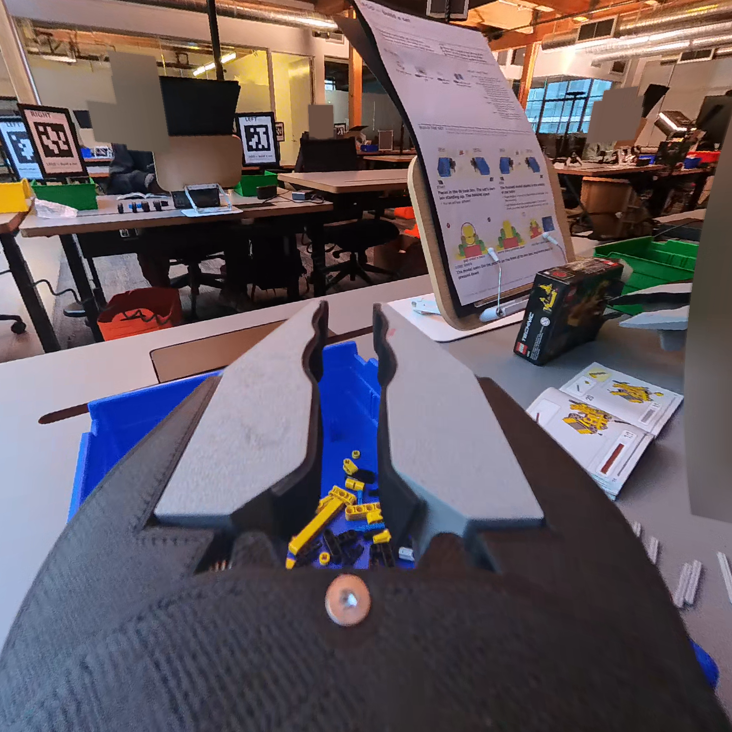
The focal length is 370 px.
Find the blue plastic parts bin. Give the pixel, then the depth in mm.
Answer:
(109,424), 267 mm

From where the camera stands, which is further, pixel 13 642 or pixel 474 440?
pixel 474 440

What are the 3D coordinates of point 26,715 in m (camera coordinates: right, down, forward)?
(-0.037, 0.038, 0.043)

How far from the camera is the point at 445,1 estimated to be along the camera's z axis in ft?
6.68

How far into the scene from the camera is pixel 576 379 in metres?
0.49

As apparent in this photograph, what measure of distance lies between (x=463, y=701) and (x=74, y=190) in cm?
197.2

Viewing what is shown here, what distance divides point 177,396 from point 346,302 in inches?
17.81

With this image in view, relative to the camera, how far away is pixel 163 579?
0.06 m

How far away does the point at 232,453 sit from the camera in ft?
0.25

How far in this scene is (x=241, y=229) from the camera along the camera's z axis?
1.69m

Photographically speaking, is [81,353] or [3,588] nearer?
[3,588]

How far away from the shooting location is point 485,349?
0.56 m

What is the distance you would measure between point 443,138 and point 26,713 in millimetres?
562

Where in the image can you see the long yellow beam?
(316, 521)

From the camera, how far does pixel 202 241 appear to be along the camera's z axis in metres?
1.62

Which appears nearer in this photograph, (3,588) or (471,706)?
(471,706)

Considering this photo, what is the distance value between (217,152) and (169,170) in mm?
205

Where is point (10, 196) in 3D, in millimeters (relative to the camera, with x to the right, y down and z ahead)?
(-1320, -636, 1300)

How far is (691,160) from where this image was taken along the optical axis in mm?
3919

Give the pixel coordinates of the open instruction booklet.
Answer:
[602,424]
